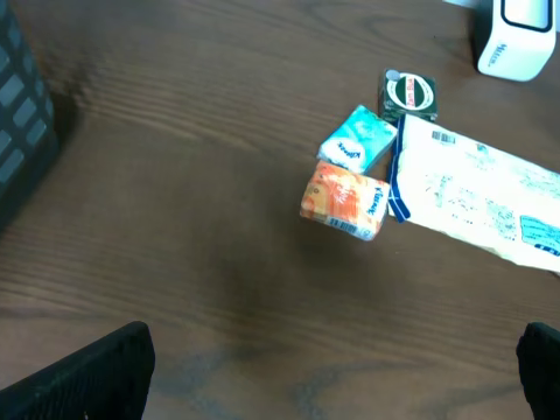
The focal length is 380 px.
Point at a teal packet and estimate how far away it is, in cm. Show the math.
Position in the image: (359, 141)
Edge pixels: (339, 127), (376, 160)
Size in the image = sqrt((376 - 339)^2 + (160 - 127)^2) = 50 px
Real size: about 4.9 cm
Depth = focal length * real size / size in the image = 380 * 4.9 / 50 = 37.2 cm
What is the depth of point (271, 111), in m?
0.412
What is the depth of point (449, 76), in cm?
49.4
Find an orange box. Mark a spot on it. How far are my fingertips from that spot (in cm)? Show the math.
Where the fingertips would meet: at (329, 344), depth: about 9.5 cm
Orange box: at (344, 202), depth: about 34.4 cm
Forward = object depth - fingertip depth = 34.4 - 9.5 = 24.9 cm
Right of the fingertips: about 1.1 cm
Down from the fingertips: about -4.1 cm
Distance = sqrt(forward^2 + right^2 + down^2) = sqrt(24.9^2 + 1.1^2 + (-4.1)^2) = 25.3 cm
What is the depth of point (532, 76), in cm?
50.5
